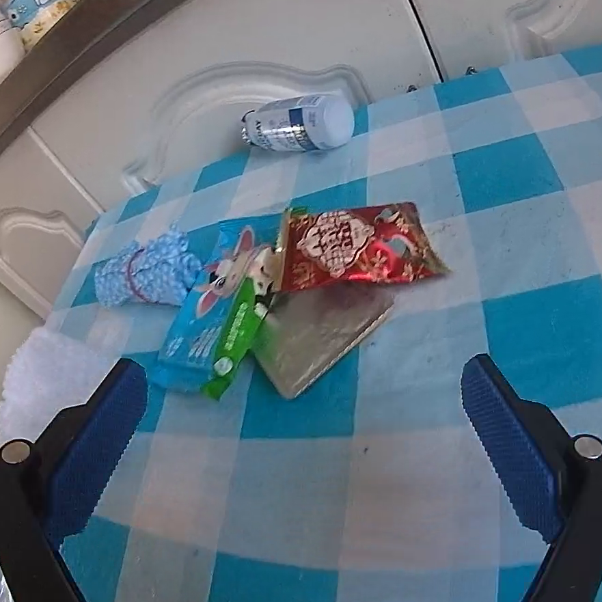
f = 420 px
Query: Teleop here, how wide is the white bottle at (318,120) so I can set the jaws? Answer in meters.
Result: around 0.040 m
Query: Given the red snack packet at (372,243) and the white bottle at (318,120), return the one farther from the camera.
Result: the white bottle
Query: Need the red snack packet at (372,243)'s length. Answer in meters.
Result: around 0.073 m
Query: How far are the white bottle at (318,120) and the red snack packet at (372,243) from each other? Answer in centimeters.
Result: around 12.8 cm
